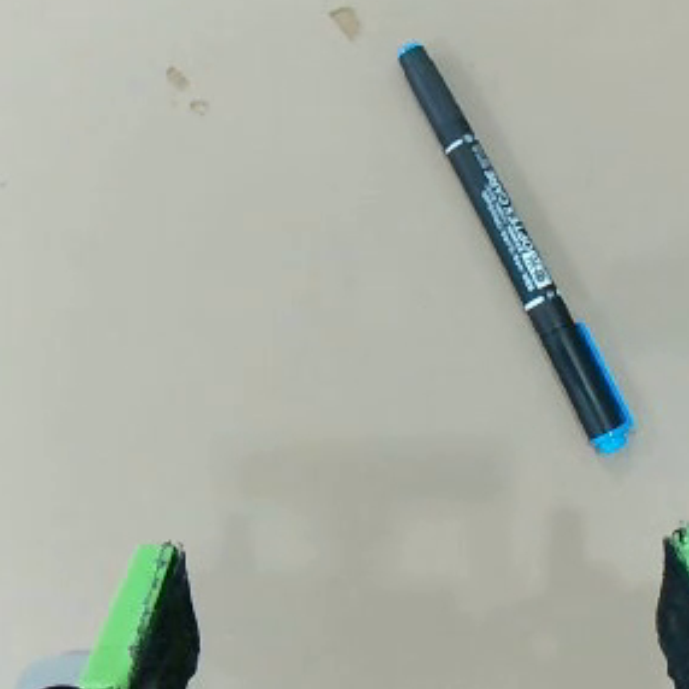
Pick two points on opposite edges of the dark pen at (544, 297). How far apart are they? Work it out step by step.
Physical size ≈ 13.1 cm
Endpoints: (416, 44), (619, 446)
Apparent size = √((619 - 416)² + (446 - 44)²) = 450 px
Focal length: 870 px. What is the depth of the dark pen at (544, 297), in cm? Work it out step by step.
Distance from the camera = focal length · physical size / apparent size = 870 · 13.1 / 450 = 25.3 cm
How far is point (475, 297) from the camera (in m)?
0.25
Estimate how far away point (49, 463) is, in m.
0.27
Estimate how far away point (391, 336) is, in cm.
25.2
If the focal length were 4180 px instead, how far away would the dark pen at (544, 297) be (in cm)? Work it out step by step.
Distance from the camera = focal length · physical size / apparent size = 4180 · 13.1 / 450 = 121.7 cm
